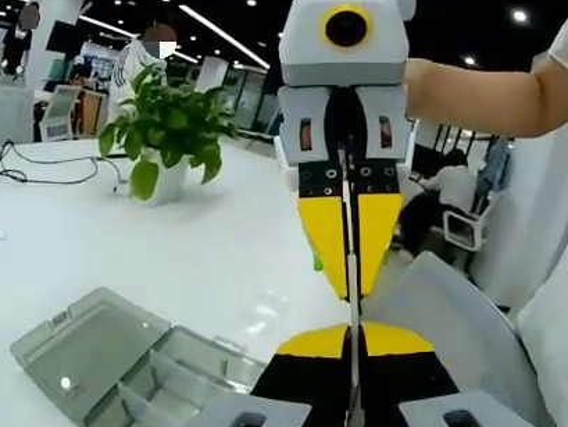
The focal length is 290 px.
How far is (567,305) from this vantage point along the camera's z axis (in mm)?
118

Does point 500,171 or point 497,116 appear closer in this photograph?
point 497,116

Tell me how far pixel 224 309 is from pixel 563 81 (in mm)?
527

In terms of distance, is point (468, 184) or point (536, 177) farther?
point (468, 184)

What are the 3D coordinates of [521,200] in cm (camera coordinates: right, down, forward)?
(193.7, -7.6, 183.4)

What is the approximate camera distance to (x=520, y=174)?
6.309 ft

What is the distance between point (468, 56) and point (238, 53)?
3929 mm

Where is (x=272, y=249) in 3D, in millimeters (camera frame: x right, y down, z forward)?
(-25, 76, 616)

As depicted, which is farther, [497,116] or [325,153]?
[497,116]

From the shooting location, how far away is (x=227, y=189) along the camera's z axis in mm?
948

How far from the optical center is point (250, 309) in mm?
406

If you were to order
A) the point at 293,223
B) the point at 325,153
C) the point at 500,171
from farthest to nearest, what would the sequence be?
the point at 500,171 > the point at 293,223 > the point at 325,153

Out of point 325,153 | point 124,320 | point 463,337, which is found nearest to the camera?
point 325,153

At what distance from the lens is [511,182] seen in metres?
2.03

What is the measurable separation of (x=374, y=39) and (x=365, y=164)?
7.2 centimetres

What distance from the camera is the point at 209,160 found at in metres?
0.68

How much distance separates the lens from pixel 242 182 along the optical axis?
1089mm

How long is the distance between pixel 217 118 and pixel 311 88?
539mm

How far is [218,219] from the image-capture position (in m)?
0.70

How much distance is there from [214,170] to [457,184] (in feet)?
7.68

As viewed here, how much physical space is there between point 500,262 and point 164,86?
2617 millimetres

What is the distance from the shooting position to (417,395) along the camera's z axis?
5.8 centimetres

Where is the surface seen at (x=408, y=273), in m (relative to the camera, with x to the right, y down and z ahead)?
(0.175, 0.088, 0.386)
